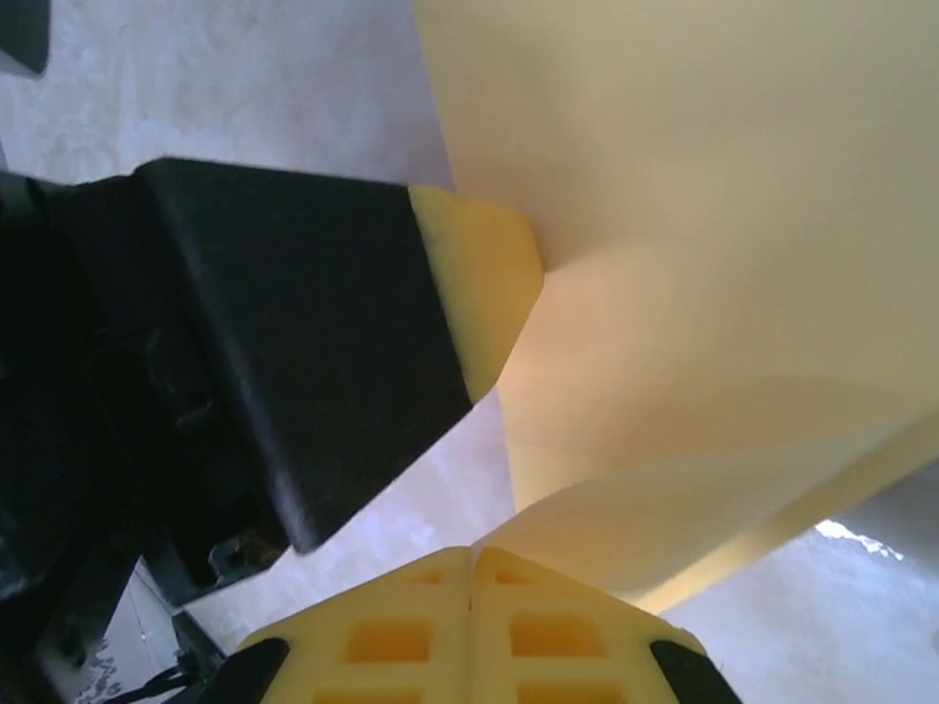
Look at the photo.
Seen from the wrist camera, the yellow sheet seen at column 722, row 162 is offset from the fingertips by 4 cm right.
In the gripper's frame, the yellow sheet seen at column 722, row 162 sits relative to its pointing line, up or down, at 6 cm up.
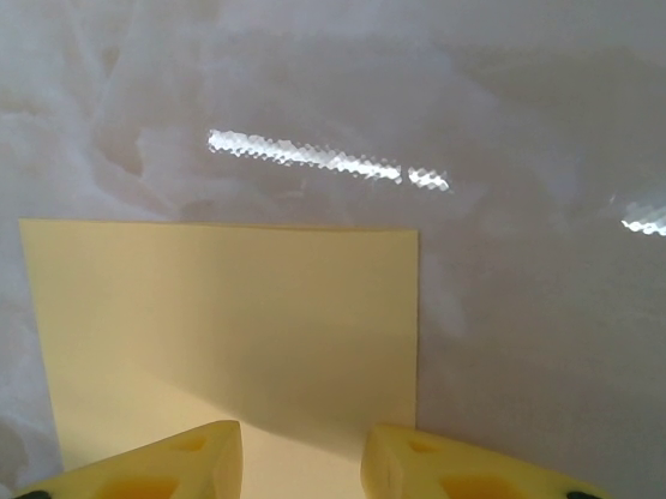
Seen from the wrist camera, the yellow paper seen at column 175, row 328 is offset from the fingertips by 3 cm left.
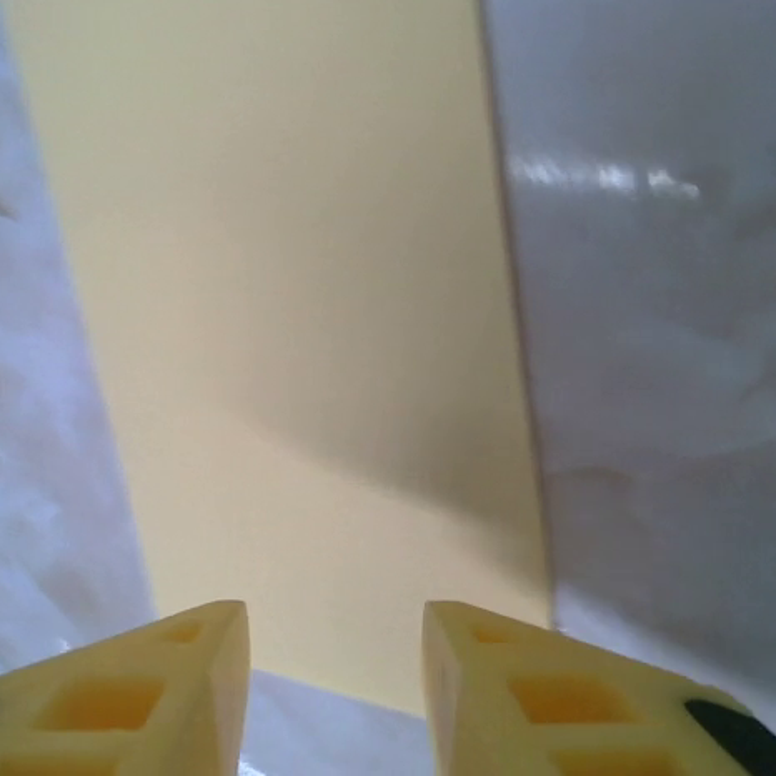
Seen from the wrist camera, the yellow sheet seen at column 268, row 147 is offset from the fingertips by 1 cm left.
